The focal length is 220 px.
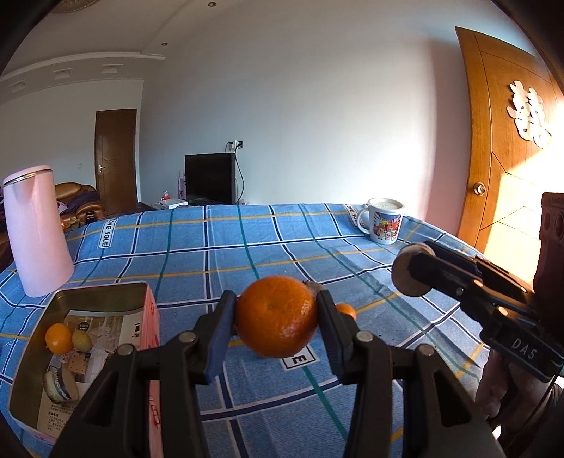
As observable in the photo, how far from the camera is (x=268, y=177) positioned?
5.296 feet

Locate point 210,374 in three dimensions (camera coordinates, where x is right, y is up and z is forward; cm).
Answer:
(-2.3, -4.8, 6.4)

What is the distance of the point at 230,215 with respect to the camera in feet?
1.549

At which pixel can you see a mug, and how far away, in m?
(384, 220), 0.458 m

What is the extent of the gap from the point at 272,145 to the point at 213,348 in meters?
1.626

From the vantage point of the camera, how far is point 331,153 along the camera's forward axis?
4.121 feet

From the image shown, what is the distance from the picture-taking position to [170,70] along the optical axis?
2.152m

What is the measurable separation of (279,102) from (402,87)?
88.5 cm

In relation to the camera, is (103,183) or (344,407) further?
(103,183)

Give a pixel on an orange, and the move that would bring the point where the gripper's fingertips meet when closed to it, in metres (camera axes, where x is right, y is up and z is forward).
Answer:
(277, 317), offset (0.001, -0.002, -0.031)

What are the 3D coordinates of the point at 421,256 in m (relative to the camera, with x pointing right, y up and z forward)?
(0.092, -0.010, 0.113)

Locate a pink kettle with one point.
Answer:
(35, 228)

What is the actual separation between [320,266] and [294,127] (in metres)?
1.298

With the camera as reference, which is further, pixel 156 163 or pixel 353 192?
pixel 156 163

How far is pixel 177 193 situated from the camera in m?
2.597

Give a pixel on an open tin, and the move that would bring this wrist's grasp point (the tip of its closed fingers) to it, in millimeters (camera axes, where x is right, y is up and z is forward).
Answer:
(102, 297), offset (-216, -36, 67)

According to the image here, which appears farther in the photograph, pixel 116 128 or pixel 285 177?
pixel 116 128

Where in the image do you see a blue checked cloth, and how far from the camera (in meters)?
(218,253), 0.395 meters

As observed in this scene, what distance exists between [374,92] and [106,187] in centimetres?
435.1

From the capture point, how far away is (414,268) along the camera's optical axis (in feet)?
0.386

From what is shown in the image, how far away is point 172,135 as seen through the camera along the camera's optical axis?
240.1cm

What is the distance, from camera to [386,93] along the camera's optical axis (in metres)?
0.904
